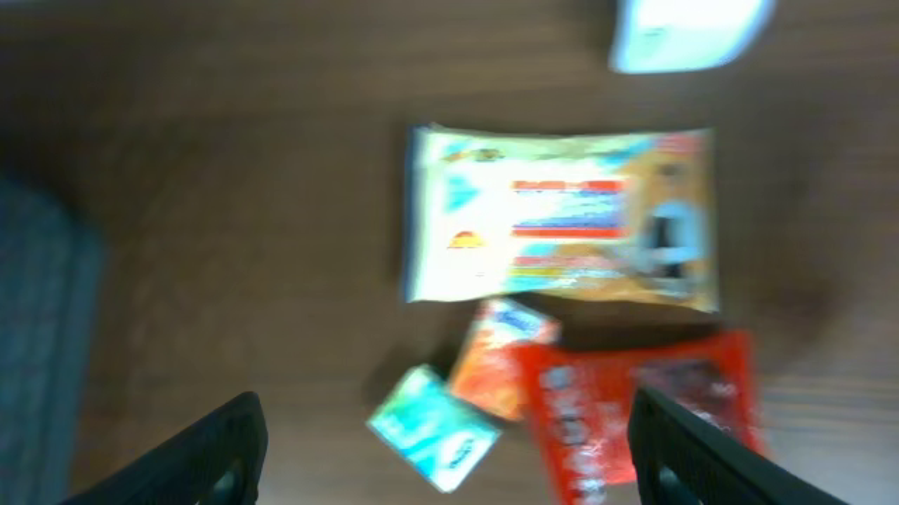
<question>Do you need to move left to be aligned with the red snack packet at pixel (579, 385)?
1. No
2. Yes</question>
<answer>1.</answer>
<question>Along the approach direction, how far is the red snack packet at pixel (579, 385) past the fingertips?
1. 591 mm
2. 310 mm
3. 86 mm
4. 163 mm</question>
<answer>4.</answer>
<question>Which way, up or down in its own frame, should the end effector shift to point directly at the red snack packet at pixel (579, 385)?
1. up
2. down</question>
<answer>2.</answer>
